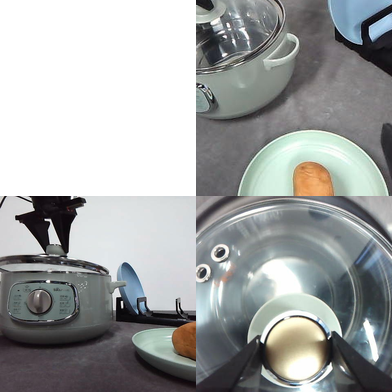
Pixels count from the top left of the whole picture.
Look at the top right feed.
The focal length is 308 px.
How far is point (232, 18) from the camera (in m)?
0.62
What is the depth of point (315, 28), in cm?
69.9
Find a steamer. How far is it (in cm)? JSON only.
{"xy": [224, 85], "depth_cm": 47.3}
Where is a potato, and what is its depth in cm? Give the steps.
Location: (313, 194)
Edge pixels: (294, 194), (333, 192)
Apparent size = √((333 − 294)² + (194 − 192)²) = 39 px
Real size ≈ 5.1 cm
Depth = focal length × real size ÷ apparent size = 308 × 5.1 ÷ 39 = 40.3 cm
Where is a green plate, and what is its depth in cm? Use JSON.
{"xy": [268, 185], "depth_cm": 45.2}
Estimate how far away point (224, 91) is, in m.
0.48
